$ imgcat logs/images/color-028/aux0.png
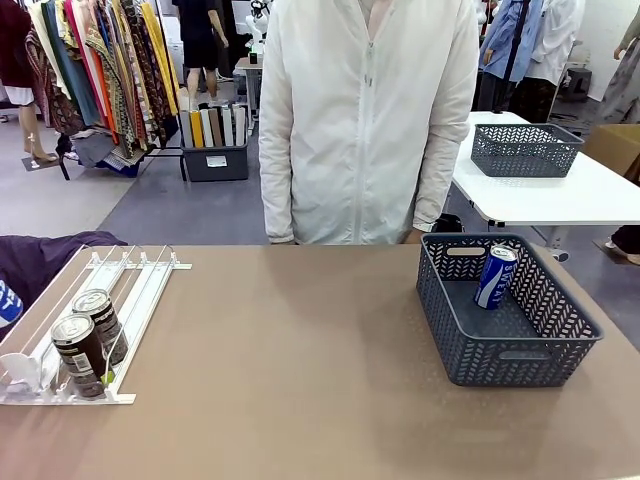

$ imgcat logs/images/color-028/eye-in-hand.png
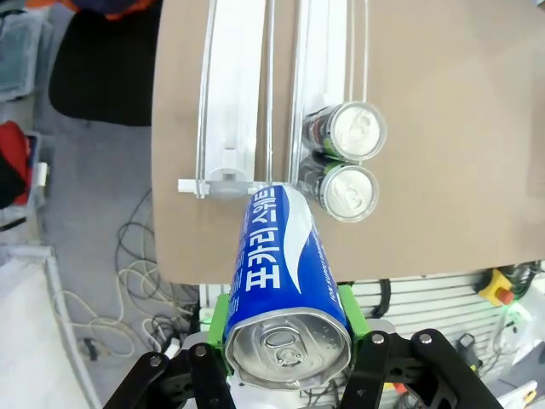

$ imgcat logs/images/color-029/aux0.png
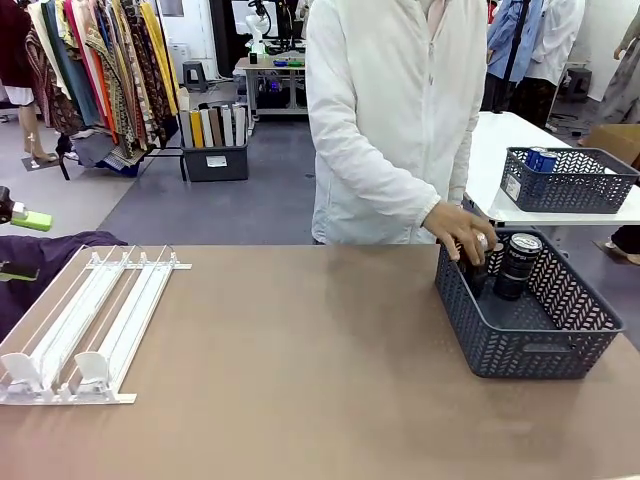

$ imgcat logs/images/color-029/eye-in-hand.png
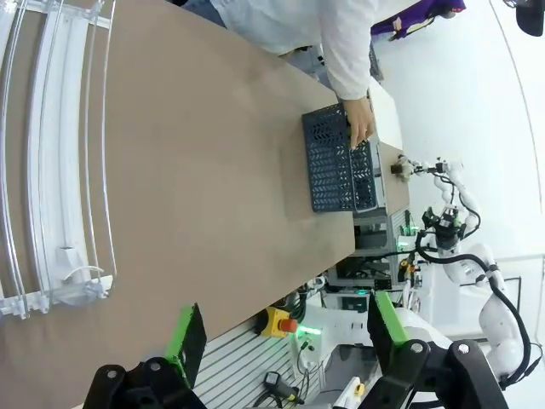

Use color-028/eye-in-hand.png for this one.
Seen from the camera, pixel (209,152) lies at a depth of 38.5cm.
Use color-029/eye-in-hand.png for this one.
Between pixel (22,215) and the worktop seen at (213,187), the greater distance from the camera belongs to the worktop seen at (213,187).
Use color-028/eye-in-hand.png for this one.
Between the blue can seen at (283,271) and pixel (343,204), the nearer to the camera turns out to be the blue can seen at (283,271).
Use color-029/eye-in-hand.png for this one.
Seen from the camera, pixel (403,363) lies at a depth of 9.2cm.
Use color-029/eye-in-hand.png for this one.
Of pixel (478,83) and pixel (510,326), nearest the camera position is pixel (510,326).
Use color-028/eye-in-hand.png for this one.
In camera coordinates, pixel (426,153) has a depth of 43.3cm.
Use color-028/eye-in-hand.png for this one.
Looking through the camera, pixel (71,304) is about 133.8cm away.
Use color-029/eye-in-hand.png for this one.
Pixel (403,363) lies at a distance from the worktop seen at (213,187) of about 47.0cm.
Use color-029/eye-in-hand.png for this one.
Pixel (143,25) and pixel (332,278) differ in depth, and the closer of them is pixel (143,25).
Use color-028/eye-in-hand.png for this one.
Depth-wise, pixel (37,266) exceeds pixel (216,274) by 76.9cm.
